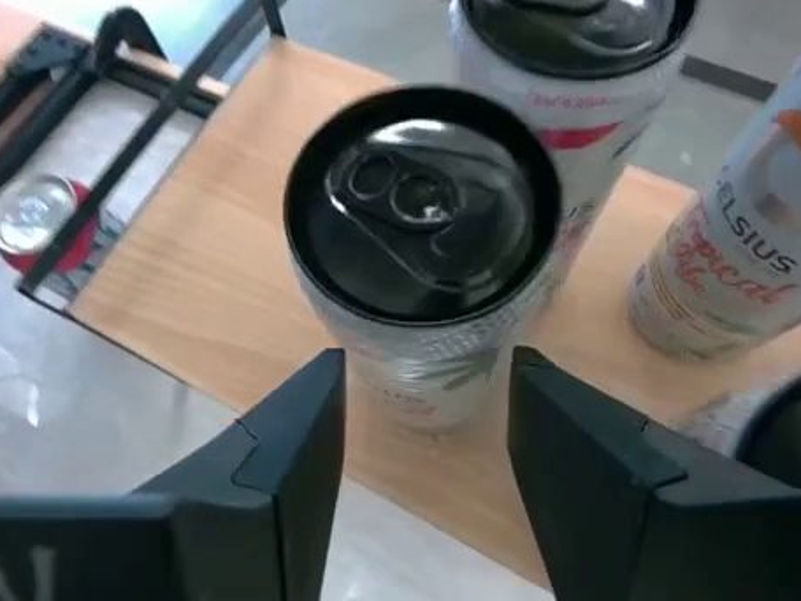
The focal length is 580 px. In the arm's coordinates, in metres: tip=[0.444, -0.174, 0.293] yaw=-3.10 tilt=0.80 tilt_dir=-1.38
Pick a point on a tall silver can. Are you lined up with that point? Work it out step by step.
Tall silver can: pixel (420, 232)
Spot straight below the gripper: (458, 474)
Gap right in the picture ≈ -0.002 m
Gap up in the picture ≈ 0.026 m
Picture right, in the arm's axes = (cos(yaw), sin(yaw)) = (cos(-3.10), sin(-3.10)) = (-0.999, -0.042)
Picture up, in the arm's axes = (-sin(yaw), cos(yaw)) = (0.042, -0.999)
Move = gap right * picture right + gap up * picture up = -0.002 * (-0.999, -0.042) + 0.026 * (0.042, -0.999) = (0.003, -0.026) m
Target = tip + move = (0.444, -0.174) + (0.003, -0.026) = (0.447, -0.200) m
Distance to move = sqrt(0.003^2 + (-0.026)^2) = 0.026 m
Lined up (within 0.02 m)? 0.026 >= 0.02, so no
